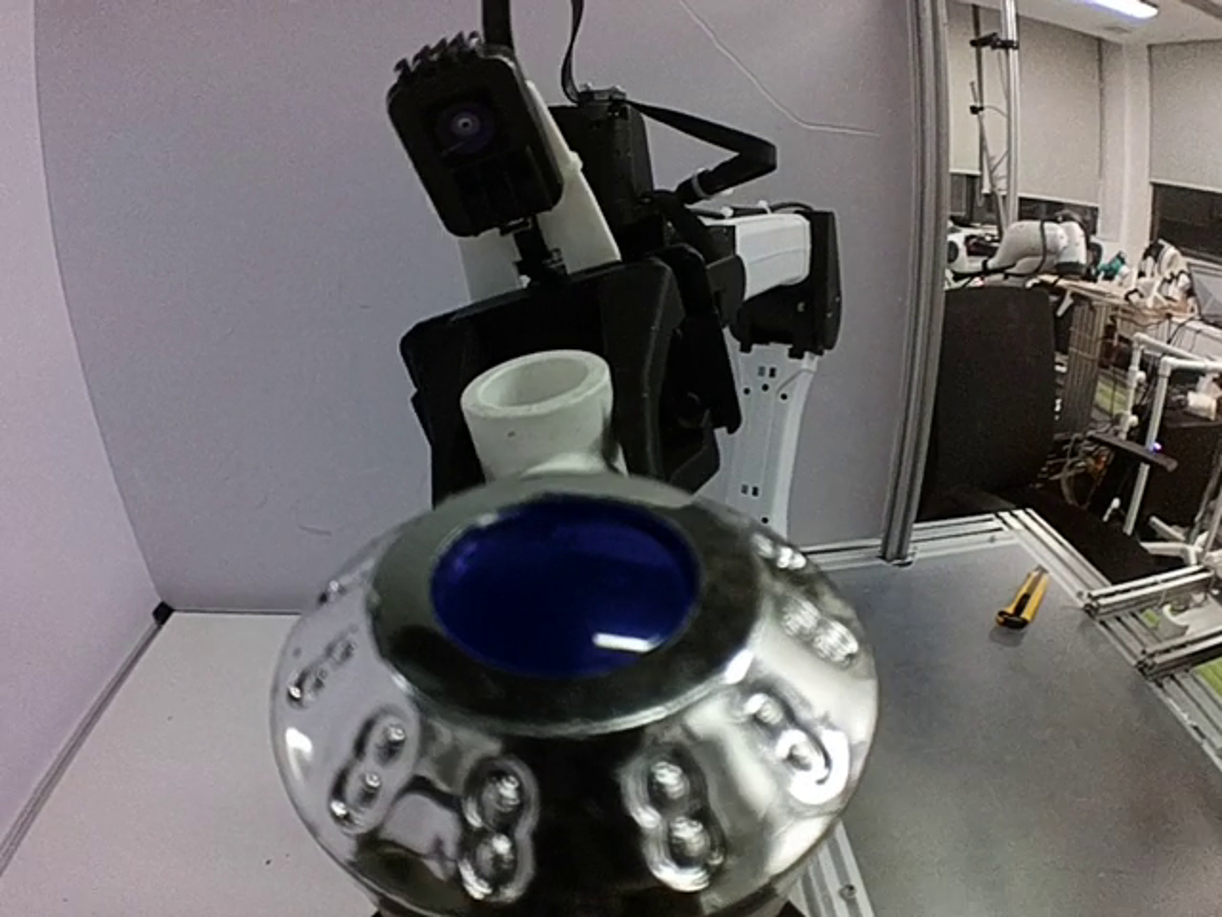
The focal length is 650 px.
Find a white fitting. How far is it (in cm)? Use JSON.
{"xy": [537, 421], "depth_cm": 12.9}
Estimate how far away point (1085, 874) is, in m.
0.347
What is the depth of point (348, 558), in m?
0.781
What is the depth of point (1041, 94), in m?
3.316
